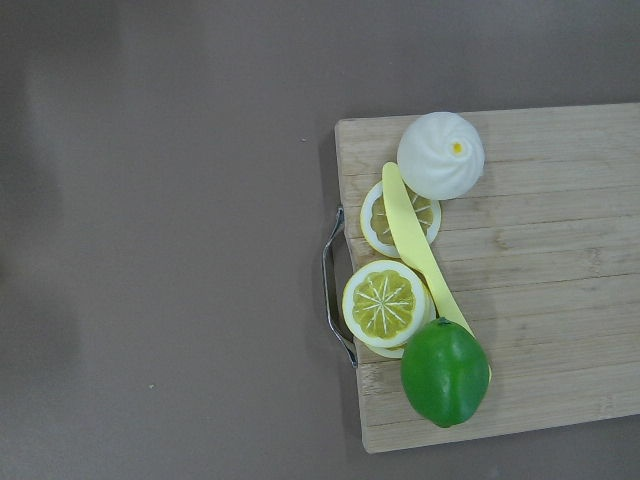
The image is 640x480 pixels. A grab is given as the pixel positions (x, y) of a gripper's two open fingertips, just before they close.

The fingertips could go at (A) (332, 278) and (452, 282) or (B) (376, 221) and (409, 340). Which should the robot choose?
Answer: A

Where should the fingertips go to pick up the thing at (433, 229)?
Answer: [[332, 274], [454, 272]]

